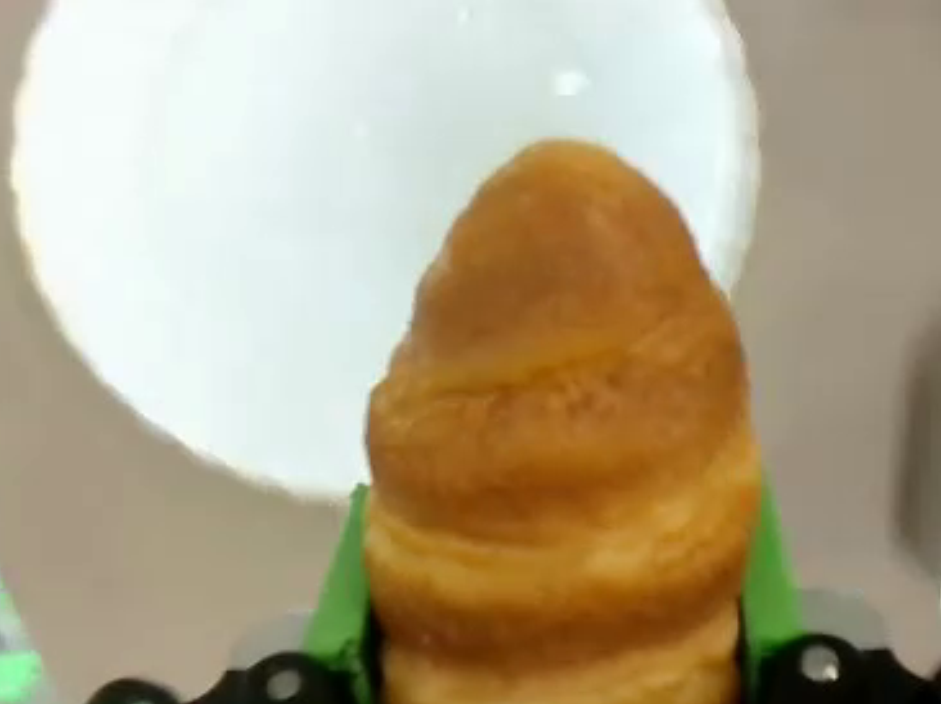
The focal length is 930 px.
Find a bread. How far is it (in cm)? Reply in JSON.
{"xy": [561, 438], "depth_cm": 9.8}
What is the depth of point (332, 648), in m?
0.107
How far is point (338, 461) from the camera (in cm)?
30.5
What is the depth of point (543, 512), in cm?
10.0
